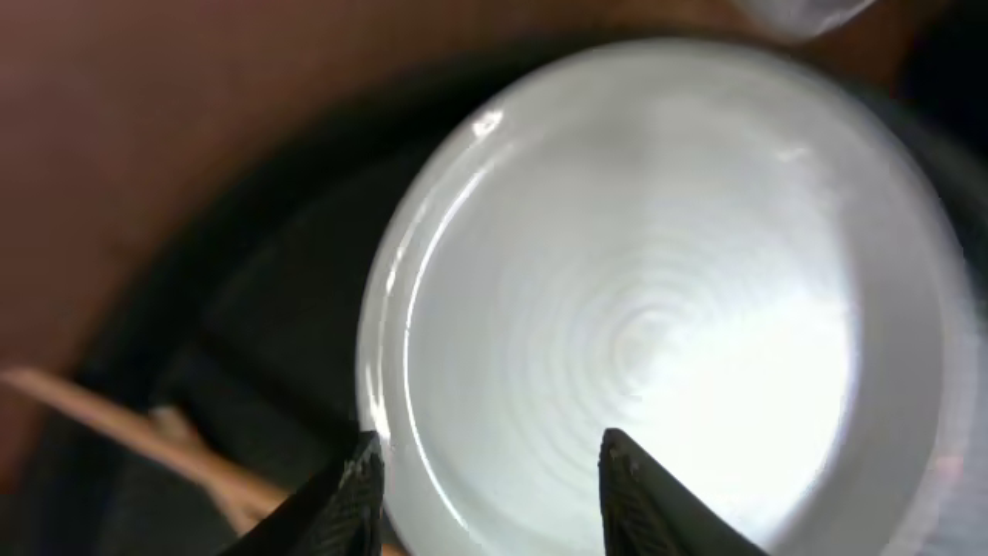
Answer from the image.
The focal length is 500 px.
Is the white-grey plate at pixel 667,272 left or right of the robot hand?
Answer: Right, as far as I can tell.
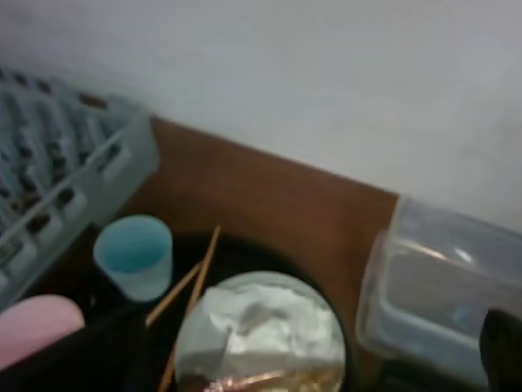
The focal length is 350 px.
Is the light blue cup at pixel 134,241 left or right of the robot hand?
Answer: Left, as far as I can tell.
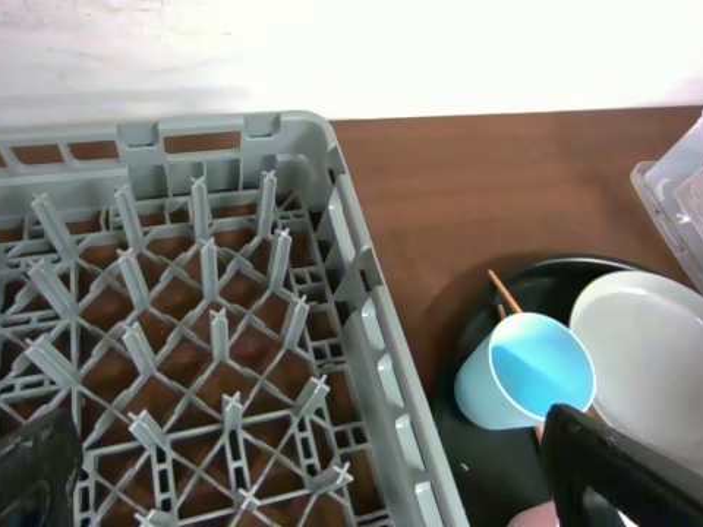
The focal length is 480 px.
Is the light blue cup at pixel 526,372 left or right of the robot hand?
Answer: Right, as far as I can tell.
